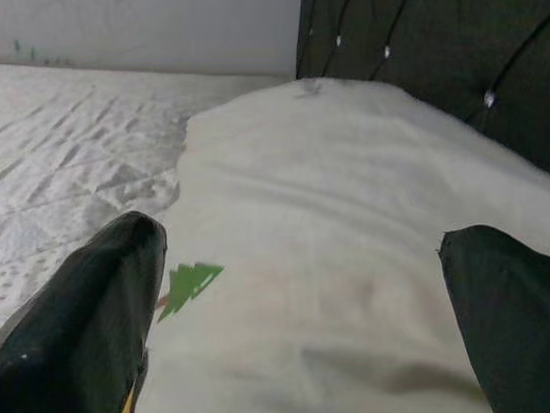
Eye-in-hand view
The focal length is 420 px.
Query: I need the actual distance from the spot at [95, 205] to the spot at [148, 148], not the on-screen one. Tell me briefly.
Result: They're about 8.7 inches apart.
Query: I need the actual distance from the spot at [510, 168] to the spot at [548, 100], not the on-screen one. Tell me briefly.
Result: They're about 6.9 inches apart.
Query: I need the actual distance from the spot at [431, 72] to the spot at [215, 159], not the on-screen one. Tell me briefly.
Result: They're about 14.2 inches apart.
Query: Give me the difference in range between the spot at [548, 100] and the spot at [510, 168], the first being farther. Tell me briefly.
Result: I'd say 4.9 inches.
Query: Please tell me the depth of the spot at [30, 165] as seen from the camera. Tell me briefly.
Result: Somewhere near 25.4 inches.
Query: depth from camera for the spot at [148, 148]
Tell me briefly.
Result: It's 29.4 inches away.
